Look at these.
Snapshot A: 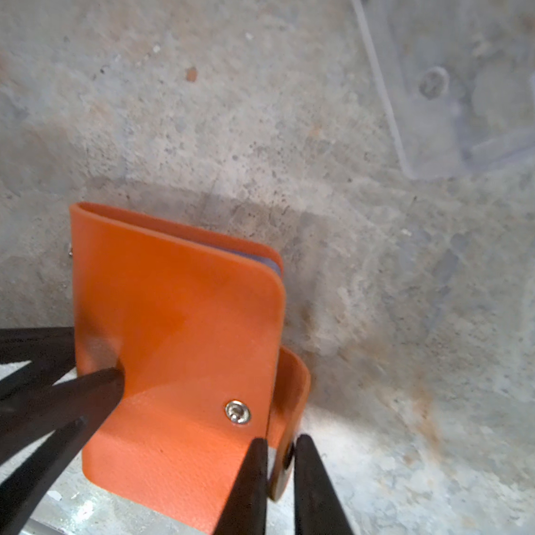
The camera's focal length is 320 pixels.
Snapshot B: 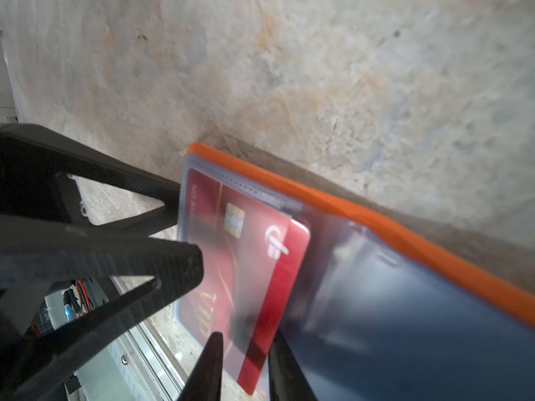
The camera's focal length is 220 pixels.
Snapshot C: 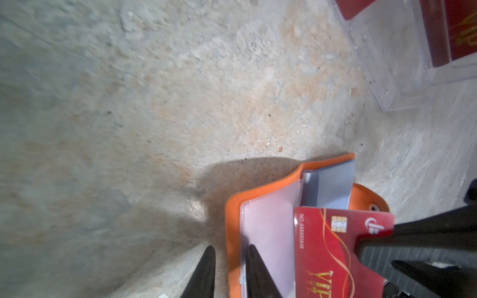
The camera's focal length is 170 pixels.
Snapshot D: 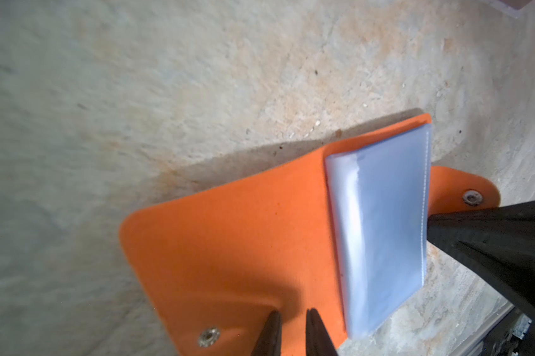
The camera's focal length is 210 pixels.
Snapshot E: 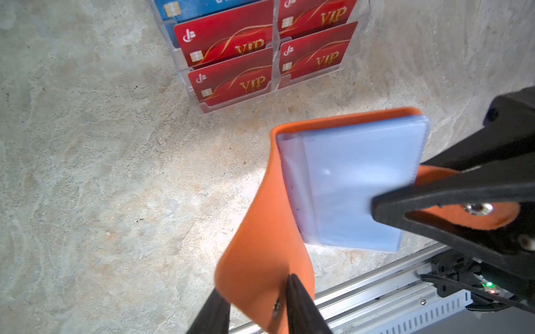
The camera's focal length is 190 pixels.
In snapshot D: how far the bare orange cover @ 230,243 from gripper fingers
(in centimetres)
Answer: 4.5cm
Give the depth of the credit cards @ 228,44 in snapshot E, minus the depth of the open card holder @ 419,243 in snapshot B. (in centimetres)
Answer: 11.4cm
